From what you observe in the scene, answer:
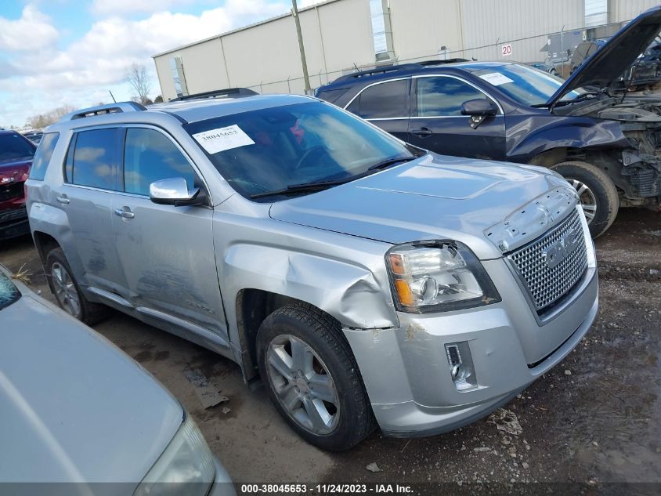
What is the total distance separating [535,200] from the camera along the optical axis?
2.57 m

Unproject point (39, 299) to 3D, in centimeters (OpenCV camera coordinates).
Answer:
(-127, 23, 231)

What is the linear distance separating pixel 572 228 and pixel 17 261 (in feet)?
24.5

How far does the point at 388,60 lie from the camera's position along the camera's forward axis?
32.0 m

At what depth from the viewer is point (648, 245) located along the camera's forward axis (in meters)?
4.80

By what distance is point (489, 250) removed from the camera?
7.30 feet

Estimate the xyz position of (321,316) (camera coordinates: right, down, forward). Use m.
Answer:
(-0.04, 0.32, 2.47)

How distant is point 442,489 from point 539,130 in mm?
3735

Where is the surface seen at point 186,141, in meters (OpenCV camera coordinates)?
(-0.85, -0.62, 3.10)

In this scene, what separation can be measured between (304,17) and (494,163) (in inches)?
1479

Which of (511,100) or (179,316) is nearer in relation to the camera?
(179,316)

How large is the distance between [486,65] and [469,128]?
3.01 ft

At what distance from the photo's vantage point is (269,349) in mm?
2750

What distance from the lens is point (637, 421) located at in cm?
265

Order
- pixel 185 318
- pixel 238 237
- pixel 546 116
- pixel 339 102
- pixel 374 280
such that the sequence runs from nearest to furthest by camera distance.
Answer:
pixel 374 280, pixel 238 237, pixel 185 318, pixel 546 116, pixel 339 102

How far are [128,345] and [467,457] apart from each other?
116 inches

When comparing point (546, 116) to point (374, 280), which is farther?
point (546, 116)

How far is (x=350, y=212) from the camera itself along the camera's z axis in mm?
2519

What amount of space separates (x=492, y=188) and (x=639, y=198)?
302 cm

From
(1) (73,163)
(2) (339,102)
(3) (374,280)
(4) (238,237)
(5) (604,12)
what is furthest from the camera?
(5) (604,12)

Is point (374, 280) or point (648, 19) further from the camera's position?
point (648, 19)

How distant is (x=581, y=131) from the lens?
15.9 ft

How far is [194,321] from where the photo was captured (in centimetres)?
326
